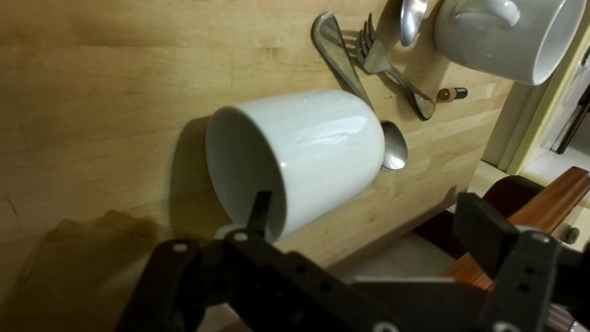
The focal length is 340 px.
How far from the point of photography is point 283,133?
169 mm

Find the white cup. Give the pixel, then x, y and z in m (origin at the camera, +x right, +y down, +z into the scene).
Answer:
(303, 152), at (0.003, -0.008, 0.174)

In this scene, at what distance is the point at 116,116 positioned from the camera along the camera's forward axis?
174mm

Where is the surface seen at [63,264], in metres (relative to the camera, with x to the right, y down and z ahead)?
(-0.130, 0.054, 0.189)

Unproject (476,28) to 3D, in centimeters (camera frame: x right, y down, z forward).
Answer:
(14.9, -11.5, 28.1)

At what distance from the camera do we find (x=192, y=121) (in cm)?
20.3

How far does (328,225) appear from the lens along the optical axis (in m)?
0.36

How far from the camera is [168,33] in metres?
0.17

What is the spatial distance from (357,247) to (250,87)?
0.916 feet

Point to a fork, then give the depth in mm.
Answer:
(375, 59), 283 mm

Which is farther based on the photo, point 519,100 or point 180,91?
point 519,100

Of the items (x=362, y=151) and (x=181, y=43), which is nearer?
(x=181, y=43)

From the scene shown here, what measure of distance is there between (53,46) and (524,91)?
0.97 m

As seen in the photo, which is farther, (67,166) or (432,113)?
(432,113)

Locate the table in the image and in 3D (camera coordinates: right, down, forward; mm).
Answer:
[91,115], at (-101, -25, 166)

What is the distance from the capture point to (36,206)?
0.549 feet

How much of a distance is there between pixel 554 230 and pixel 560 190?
0.312 ft

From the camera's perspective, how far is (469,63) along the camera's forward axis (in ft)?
1.03

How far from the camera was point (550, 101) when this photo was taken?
798mm

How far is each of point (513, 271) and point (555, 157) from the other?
1.16 meters
